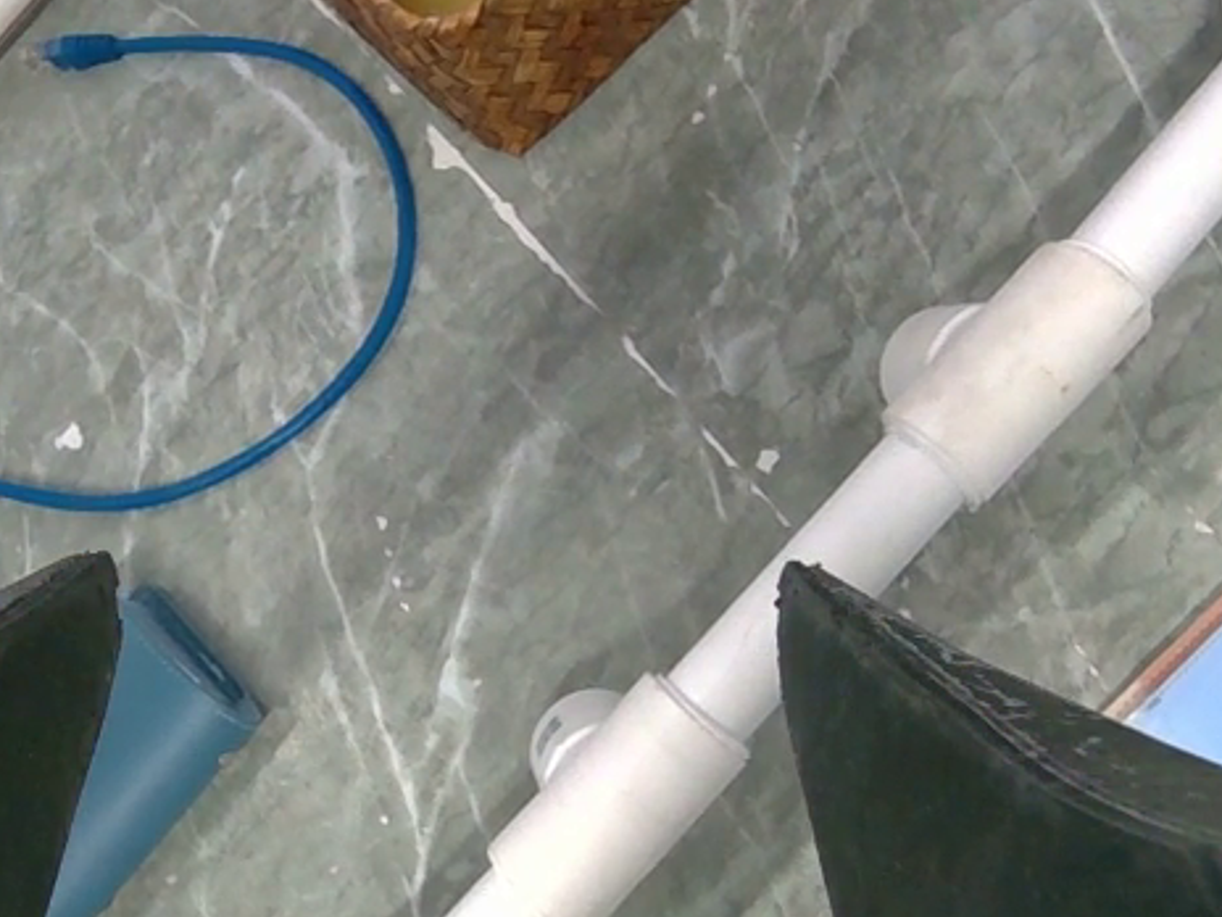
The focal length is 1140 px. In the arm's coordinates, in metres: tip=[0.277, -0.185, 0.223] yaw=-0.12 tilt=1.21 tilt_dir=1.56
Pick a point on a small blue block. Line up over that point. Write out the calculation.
Small blue block: at (154, 760)
Going straight down, the gripper lands at: (639, 692)
Gap right in the image ≈ -0.162 m
Gap up in the image ≈ -0.015 m
Image right, in the arm's axes = (cos(yaw), sin(yaw)) = (cos(-0.12), sin(-0.12)) = (0.993, -0.120)
Image up, in the arm's axes = (-sin(yaw), cos(yaw)) = (0.120, 0.993)
Move = gap right × image right + gap up × image up = -0.162 × (0.993, -0.120) + (-0.015) × (0.120, 0.993) = (-0.163, 0.005) m
Goal = tip + move = (0.277, -0.185) + (-0.163, 0.005) = (0.114, -0.180) m
Length of the move = √((-0.163)² + 0.005²) = 0.163 m
Lined up before the move (within 0.02 m)? 0.163 ≥ 0.02, so no
